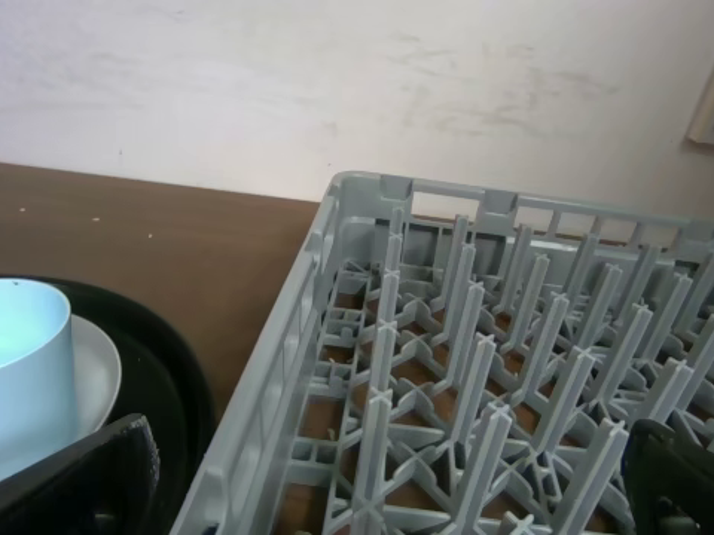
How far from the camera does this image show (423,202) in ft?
2.018

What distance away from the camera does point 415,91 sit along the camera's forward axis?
0.549m

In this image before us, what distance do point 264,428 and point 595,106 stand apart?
51.8 cm

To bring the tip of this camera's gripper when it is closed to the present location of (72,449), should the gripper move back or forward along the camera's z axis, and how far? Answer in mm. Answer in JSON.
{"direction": "back", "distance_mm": 17}

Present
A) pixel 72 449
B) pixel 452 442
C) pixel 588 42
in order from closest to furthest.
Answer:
pixel 72 449, pixel 452 442, pixel 588 42

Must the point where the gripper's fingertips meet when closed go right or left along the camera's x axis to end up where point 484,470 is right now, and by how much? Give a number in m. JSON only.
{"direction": "right", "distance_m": 0.056}

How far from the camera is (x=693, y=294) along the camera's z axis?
15.84 inches

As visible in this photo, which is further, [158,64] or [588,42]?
[158,64]

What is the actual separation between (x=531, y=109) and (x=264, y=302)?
14.69 inches

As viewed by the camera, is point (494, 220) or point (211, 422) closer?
point (211, 422)

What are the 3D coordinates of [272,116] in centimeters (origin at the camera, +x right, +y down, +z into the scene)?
(-9.9, -18.0, 57.9)

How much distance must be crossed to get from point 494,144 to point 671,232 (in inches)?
8.65

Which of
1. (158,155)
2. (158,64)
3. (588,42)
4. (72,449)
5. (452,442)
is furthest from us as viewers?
(158,155)

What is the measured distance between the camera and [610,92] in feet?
1.728

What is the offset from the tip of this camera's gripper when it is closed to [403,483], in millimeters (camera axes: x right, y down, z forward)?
(21, 85, 170)

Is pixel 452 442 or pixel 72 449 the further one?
pixel 452 442

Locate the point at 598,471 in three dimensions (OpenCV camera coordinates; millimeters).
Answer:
(113, 96, 219)

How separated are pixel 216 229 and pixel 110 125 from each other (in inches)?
8.18

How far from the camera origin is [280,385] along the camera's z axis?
233 mm

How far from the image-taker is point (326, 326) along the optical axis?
376 millimetres

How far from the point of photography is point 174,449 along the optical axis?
285mm

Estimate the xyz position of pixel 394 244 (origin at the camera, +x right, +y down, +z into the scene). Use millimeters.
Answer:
(33, -20, 418)

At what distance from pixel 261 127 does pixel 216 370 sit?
34.0 cm

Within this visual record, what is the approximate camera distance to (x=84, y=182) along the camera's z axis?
613 mm

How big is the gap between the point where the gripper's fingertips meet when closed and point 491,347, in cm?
17.2

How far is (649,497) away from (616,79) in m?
0.557

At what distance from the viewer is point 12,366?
8.63 inches
